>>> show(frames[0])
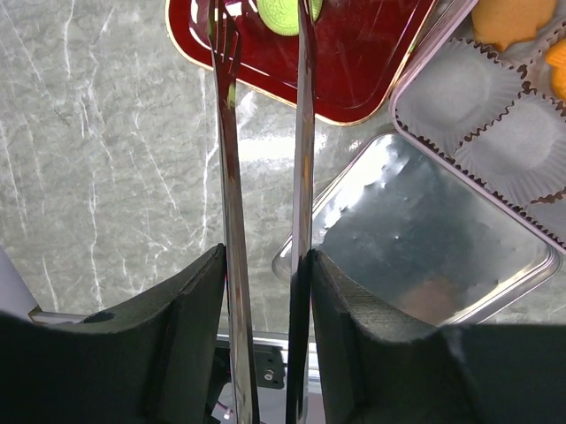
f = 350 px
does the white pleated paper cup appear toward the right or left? right
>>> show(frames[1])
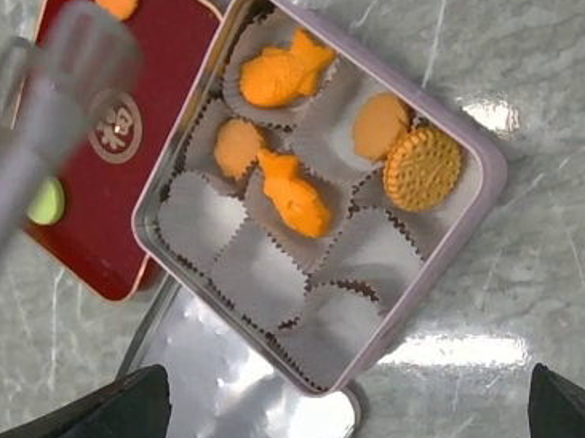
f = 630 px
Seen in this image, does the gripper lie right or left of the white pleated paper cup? right
